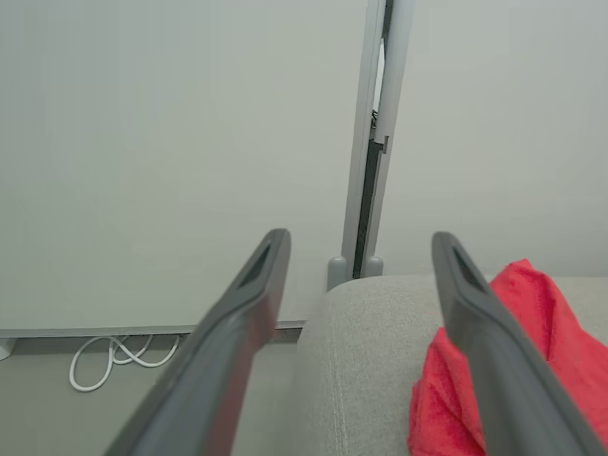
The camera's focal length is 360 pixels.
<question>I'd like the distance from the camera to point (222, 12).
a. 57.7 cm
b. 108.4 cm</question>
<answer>a. 57.7 cm</answer>
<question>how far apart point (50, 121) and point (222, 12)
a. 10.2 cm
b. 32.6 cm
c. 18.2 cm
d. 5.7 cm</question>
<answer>b. 32.6 cm</answer>
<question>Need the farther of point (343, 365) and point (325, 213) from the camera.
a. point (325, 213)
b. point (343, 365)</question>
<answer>a. point (325, 213)</answer>
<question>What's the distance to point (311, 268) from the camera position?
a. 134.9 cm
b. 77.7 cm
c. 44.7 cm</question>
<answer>b. 77.7 cm</answer>
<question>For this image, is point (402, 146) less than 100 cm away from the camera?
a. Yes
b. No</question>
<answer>a. Yes</answer>
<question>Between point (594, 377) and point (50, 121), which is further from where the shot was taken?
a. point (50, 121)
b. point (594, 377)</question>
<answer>a. point (50, 121)</answer>
